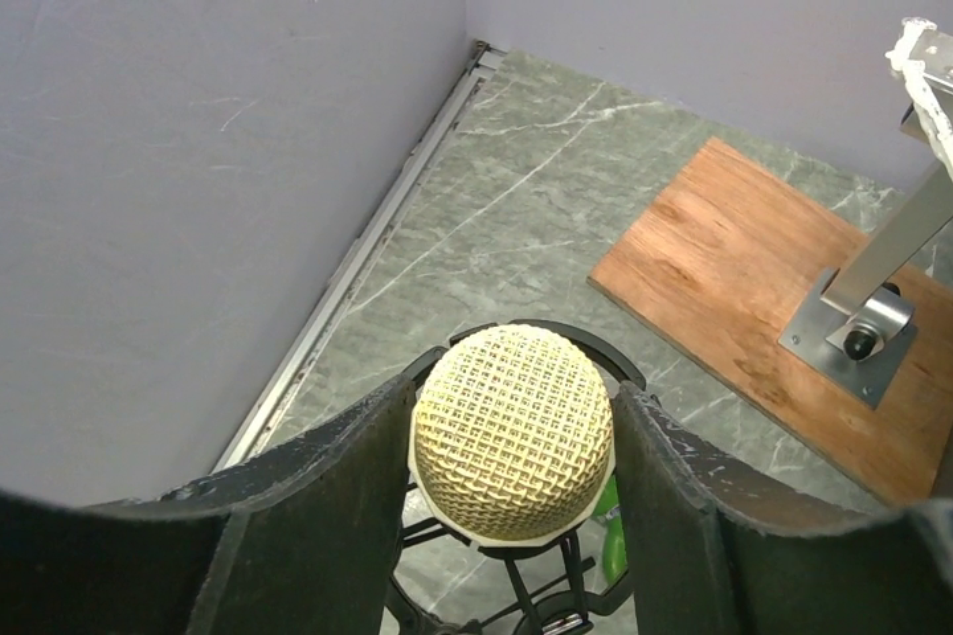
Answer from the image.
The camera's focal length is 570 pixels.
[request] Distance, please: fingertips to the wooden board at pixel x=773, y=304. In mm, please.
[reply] 442 mm.
